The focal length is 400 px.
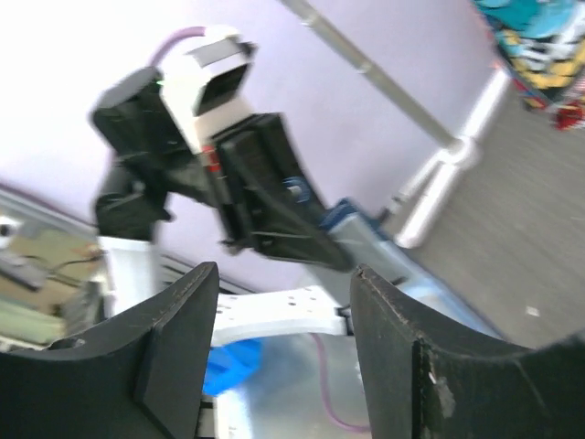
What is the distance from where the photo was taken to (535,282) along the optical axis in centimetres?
48.6

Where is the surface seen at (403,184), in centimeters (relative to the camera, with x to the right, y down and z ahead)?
(23.4, -7.4, 83.7)

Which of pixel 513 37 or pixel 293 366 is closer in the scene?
pixel 513 37

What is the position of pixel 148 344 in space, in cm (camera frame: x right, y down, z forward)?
(-2.8, 2.4, 7.7)

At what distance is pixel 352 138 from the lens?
762mm

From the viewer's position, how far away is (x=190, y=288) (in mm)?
112

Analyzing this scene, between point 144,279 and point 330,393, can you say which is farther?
point 330,393

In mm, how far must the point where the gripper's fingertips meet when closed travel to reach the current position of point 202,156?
151

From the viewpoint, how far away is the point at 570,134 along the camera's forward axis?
0.532m

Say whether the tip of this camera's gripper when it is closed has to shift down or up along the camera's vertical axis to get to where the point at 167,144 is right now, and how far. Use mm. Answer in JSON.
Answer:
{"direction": "up", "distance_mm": 82}

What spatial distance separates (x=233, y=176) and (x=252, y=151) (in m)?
0.023

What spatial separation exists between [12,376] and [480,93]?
33.81 inches

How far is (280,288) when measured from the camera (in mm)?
924

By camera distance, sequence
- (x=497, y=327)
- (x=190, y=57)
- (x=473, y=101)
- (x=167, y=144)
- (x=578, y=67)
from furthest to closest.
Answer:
1. (x=473, y=101)
2. (x=578, y=67)
3. (x=497, y=327)
4. (x=167, y=144)
5. (x=190, y=57)

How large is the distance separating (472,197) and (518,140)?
0.106m

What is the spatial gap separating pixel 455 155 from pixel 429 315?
61.7cm

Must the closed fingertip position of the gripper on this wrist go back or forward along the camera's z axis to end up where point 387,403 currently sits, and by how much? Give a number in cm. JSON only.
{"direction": "back", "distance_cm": 5.8}

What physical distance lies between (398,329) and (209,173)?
21.8cm

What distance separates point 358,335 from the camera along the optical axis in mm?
125

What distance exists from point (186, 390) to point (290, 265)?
31.40 inches

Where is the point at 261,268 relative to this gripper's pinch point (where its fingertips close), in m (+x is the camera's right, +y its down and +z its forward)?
(-0.064, 0.089, 0.733)

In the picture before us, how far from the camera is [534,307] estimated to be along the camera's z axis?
475 millimetres

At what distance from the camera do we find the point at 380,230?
0.274 metres

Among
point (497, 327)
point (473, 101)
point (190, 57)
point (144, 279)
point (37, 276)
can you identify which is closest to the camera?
point (190, 57)

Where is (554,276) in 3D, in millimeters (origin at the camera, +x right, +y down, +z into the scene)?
(313, 68, 471)

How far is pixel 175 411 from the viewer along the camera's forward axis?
0.093 metres

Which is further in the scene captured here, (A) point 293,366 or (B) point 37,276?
(A) point 293,366
